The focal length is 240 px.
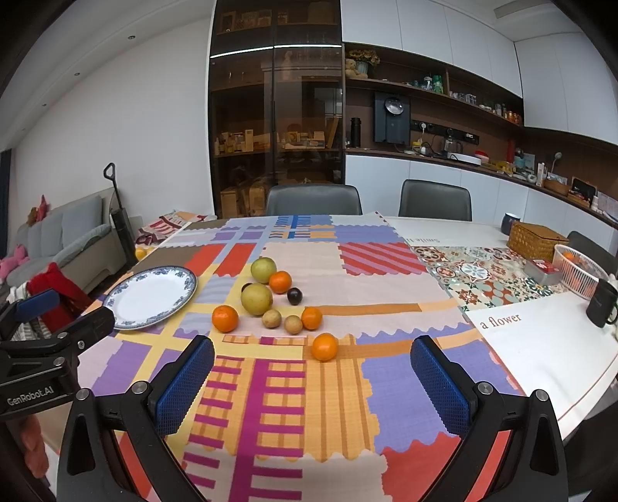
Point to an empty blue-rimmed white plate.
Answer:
(116, 313)

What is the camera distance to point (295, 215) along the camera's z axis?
907mm

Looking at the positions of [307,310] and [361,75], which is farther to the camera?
[361,75]

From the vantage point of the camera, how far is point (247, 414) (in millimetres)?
213

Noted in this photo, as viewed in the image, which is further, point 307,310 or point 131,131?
point 131,131

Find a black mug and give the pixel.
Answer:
(601, 307)

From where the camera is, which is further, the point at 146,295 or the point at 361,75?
the point at 361,75

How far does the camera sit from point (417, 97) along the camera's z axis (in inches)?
52.28

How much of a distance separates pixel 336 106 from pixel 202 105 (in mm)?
1027

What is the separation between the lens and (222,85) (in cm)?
112.1

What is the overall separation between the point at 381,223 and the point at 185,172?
5.329 ft

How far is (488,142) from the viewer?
58.48 inches

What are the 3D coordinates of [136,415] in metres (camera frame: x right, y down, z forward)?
(-0.054, 0.045, 0.046)

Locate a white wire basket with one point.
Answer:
(578, 270)

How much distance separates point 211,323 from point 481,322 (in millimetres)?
455

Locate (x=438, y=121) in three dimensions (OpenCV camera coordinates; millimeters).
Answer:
(1003, -1157, 1454)

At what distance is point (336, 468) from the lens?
161 millimetres

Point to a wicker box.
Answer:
[537,241]

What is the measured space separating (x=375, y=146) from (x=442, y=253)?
1.31 metres

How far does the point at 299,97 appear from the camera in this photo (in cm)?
121.5

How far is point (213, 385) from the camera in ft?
0.80
